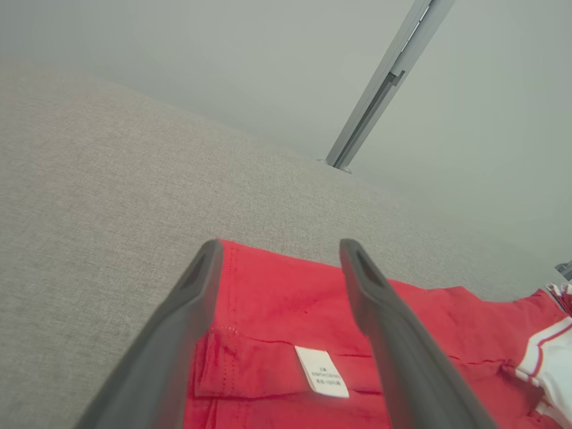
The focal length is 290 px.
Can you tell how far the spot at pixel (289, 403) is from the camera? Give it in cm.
approx. 15.6 cm

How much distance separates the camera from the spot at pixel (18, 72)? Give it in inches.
approx. 12.7 in

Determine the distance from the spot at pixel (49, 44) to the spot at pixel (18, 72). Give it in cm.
approx. 41.0 cm

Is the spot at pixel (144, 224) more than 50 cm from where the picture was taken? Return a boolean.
false

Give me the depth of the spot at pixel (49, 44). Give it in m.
approx. 0.616 m

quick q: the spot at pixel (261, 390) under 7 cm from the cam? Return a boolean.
false

